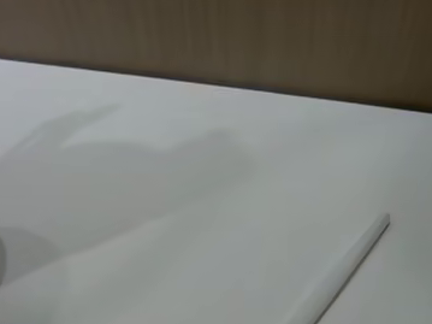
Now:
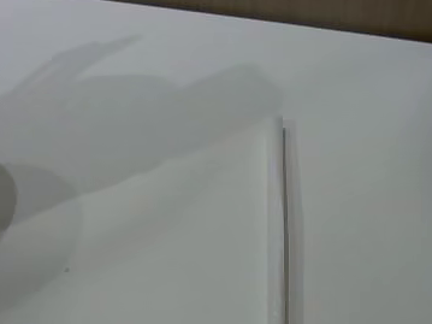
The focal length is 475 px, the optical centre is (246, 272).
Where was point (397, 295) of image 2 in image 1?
out of view
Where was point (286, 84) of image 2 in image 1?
[257, 147]
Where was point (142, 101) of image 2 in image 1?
[124, 166]
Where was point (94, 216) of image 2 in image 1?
[79, 275]
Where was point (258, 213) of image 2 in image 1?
[231, 269]
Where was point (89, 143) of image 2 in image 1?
[74, 206]
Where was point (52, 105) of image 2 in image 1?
[39, 170]
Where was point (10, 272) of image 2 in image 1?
out of view
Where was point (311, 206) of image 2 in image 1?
[280, 261]
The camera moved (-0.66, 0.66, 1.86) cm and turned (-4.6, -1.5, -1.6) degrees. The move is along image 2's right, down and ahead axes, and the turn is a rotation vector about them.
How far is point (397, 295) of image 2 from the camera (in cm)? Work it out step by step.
Match in image 1: out of view, so can't triangulate
Depth by eye ≈ 20.4 cm
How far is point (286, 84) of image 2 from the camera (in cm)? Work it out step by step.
Match in image 1: (257, 147)
Lens distortion: small
With the camera's turn undone = (257, 147) rotated by (4.6, 1.5, 1.6) degrees = (274, 106)
Shift in y = 106 − 84 = 22 px
Pixels from centre = 106 − 272 = -166 px
Depth = (focal length × move down − pixels from centre × move ahead) / shift = (475 × 0.66 − (-166) × 1.86) / 22 = (313.5 − (-308.76)) / 22 = 622.26 / 22 = 28.3 cm
